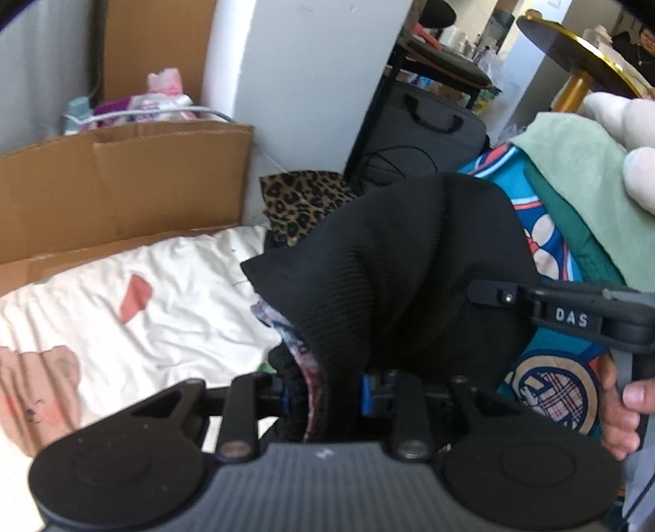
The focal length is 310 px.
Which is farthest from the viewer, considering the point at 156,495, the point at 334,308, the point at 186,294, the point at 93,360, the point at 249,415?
the point at 186,294

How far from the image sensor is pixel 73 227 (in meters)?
0.399

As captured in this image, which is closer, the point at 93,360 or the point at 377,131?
the point at 93,360

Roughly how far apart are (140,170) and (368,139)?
53.0 cm

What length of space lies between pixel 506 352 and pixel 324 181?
0.427m

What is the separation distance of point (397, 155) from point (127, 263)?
674 mm

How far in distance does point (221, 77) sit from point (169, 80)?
0.176m

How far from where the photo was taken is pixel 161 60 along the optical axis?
471mm

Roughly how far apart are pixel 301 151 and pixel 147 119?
26.7 cm

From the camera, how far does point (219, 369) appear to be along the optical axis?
1.223 ft

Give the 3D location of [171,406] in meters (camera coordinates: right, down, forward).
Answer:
(-0.049, 0.036, 0.080)

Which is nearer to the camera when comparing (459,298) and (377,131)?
(459,298)

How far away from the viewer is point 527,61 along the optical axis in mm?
1209

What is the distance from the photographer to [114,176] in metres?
0.361

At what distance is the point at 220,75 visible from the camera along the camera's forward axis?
1.386 ft

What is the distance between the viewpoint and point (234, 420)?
0.074 meters

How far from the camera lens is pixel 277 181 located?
0.471 meters

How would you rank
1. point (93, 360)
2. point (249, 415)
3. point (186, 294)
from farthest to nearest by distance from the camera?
point (186, 294) → point (93, 360) → point (249, 415)

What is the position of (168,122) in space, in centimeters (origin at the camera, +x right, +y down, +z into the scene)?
(-23.7, -24.4, 35.7)

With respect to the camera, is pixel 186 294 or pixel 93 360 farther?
pixel 186 294

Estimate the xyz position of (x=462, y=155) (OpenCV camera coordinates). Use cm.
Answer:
(38.0, -38.1, 75.7)

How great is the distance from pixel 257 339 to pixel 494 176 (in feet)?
1.443

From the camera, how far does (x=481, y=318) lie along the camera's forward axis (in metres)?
0.191
